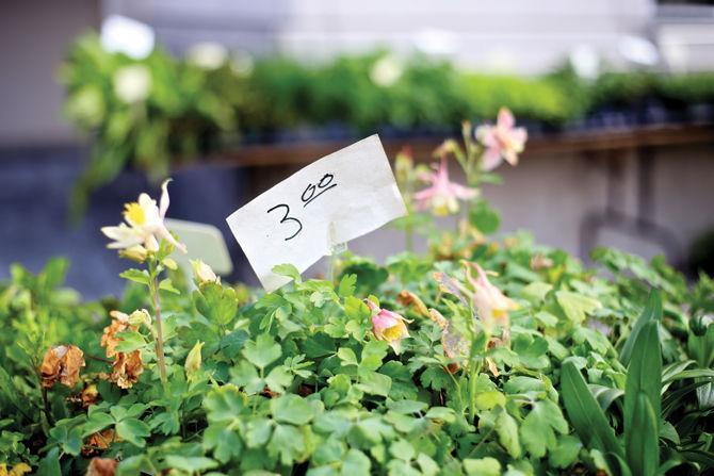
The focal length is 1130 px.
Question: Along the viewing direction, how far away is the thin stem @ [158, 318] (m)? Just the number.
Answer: 0.780

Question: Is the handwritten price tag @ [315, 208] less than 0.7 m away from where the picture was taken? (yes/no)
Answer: no

